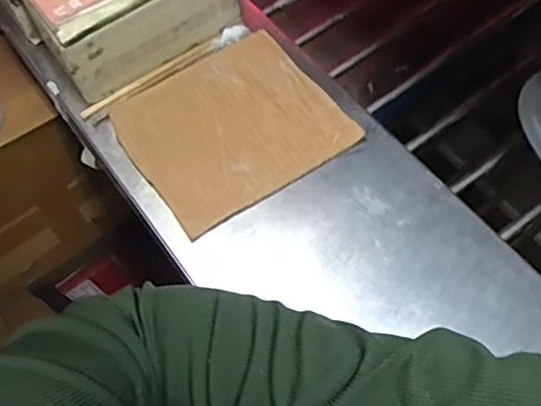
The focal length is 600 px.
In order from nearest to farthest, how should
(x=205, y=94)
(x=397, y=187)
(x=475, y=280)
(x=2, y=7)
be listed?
(x=475, y=280) → (x=397, y=187) → (x=205, y=94) → (x=2, y=7)

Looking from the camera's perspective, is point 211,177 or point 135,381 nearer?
point 135,381

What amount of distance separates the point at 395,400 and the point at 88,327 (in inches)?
6.32

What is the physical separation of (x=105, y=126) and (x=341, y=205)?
0.836ft

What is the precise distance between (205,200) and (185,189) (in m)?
0.023

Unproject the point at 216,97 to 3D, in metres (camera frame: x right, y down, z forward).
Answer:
(-0.055, -0.106, 0.607)

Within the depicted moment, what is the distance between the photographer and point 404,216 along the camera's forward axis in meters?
0.537

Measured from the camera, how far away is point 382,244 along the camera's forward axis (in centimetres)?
52.2

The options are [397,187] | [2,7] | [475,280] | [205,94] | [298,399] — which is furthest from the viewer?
[2,7]

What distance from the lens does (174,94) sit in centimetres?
62.0

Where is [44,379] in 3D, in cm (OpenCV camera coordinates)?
(-9.9, 7.7, 25.7)

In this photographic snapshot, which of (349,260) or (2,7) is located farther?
(2,7)

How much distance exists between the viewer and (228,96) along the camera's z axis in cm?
60.7

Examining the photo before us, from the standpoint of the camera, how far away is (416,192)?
1.799 ft

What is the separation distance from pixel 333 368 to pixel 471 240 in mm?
281

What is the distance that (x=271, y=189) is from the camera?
1.834 feet

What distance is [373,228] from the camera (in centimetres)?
53.2

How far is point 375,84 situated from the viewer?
84.3 cm

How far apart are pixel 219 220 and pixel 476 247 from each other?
0.742ft

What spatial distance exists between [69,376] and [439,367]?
0.547 ft

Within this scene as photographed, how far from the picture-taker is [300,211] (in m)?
0.548

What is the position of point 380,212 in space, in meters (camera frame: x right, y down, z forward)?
(0.098, 0.009, 0.543)
